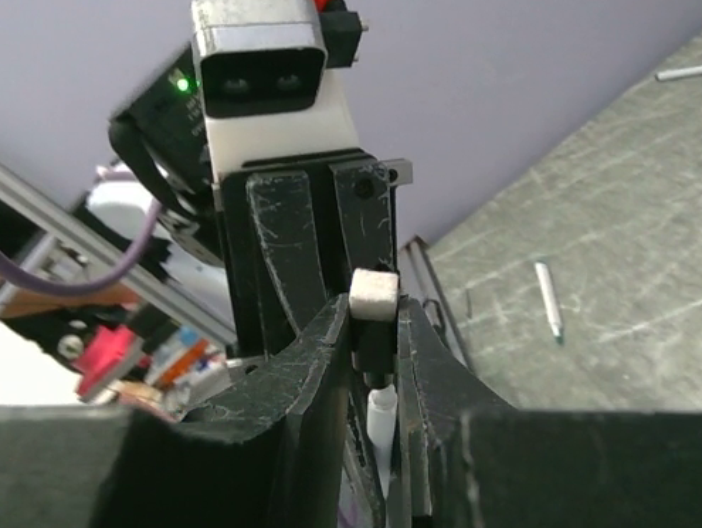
Operator: From the camera's point of view, how much farther is the spot at <403, 236> than the spot at <308, 513>? Answer in a sentence.
Robot: The spot at <403, 236> is more remote from the camera than the spot at <308, 513> by 28.3 inches.
Operator: Which one is less deep in the scene, the spot at <44, 347> or the spot at <455, 145>? Answer in a sentence.
Robot: In this photo, of the spot at <44, 347> and the spot at <455, 145>, the one closer to the camera is the spot at <455, 145>.
Operator: The spot at <292, 494> — depth? Answer in a sentence.
Robot: Measured from the camera, the spot at <292, 494> is 2.6 inches away.
Operator: What is the distance between the camera and the spot at <288, 94>? Answer in a sentence.
Robot: The camera sees the spot at <288, 94> at a depth of 7.9 inches.
Operator: The spot at <267, 182> — depth? Answer in a sentence.
Robot: By my estimate, the spot at <267, 182> is 7.7 inches from the camera.
Operator: how far apart the spot at <288, 94> and the spot at <44, 347>
Answer in a sentence.
Robot: The actual distance between the spot at <288, 94> and the spot at <44, 347> is close to 53.2 inches.
